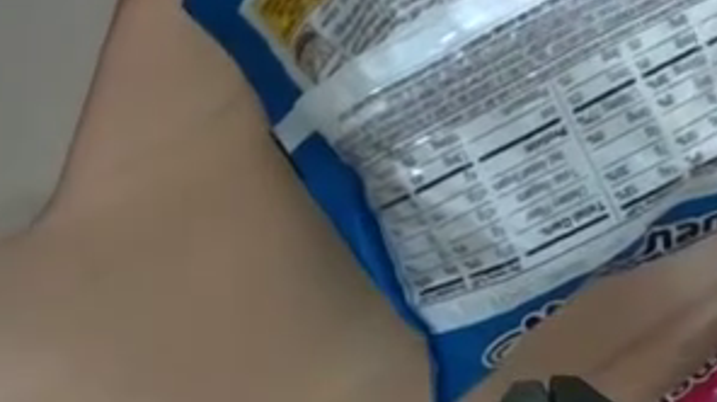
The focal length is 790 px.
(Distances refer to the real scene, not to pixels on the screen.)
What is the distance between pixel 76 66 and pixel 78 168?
2.7 centimetres

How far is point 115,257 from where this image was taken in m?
0.211

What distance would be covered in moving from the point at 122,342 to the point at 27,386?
2.8 centimetres

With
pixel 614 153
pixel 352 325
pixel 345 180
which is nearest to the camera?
pixel 614 153

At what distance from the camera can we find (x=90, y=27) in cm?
20.1

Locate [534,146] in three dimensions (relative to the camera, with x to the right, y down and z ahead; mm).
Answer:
(36, -11, 160)

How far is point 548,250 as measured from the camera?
0.526 ft

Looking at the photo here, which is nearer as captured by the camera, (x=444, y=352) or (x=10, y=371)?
(x=444, y=352)

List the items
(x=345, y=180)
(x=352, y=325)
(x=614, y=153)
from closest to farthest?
(x=614, y=153)
(x=345, y=180)
(x=352, y=325)

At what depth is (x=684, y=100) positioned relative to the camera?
0.157 metres

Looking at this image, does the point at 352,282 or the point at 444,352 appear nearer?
the point at 444,352

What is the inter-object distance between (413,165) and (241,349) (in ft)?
0.240

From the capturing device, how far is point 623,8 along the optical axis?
159 mm

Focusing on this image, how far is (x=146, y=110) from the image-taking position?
0.210 m

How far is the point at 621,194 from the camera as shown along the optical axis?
158 millimetres

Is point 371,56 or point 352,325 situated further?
point 352,325

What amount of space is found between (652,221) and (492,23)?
0.178ft

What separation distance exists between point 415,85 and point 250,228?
2.55 inches

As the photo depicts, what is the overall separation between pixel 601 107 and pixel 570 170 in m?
0.014

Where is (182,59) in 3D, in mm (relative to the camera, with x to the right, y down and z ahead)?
(-43, -35, 210)

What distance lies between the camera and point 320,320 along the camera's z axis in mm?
203

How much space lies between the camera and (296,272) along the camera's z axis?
204 millimetres

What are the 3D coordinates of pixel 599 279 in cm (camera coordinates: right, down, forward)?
(6.2, 2.0, 19.4)
